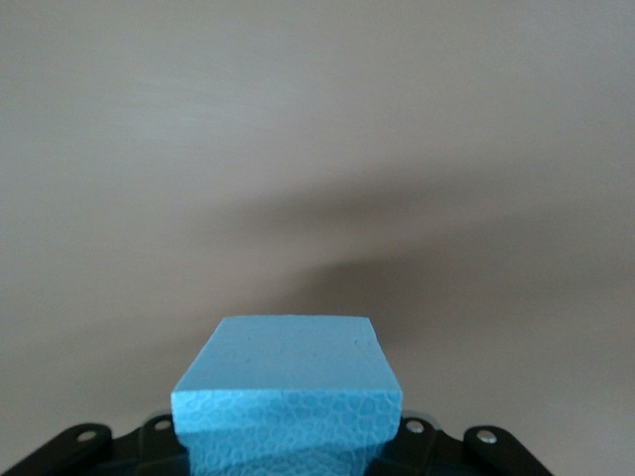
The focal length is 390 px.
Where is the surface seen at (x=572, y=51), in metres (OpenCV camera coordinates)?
(0.175, -0.133, 0.264)

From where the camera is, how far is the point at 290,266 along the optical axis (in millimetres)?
287

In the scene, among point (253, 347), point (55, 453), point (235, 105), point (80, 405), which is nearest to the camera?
point (55, 453)

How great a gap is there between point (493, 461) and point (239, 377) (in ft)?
0.232

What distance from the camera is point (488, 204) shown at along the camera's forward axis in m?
0.287

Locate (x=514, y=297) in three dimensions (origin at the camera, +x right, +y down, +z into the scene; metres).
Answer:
(0.156, 0.045, 0.308)

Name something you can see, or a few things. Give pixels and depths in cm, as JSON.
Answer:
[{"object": "blue block", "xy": [288, 392], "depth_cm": 10.5}]

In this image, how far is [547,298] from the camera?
0.310 m

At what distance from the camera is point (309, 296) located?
295 millimetres

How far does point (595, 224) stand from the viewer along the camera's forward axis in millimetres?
297

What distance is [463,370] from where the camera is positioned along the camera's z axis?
0.321 m

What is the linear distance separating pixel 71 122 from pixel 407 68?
0.742ft

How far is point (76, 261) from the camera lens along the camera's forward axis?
0.275m

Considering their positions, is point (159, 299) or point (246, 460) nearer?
point (246, 460)

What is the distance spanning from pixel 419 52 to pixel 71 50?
0.224m

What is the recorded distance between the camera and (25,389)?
296 mm

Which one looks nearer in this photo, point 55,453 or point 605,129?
point 55,453

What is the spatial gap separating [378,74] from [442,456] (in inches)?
9.08
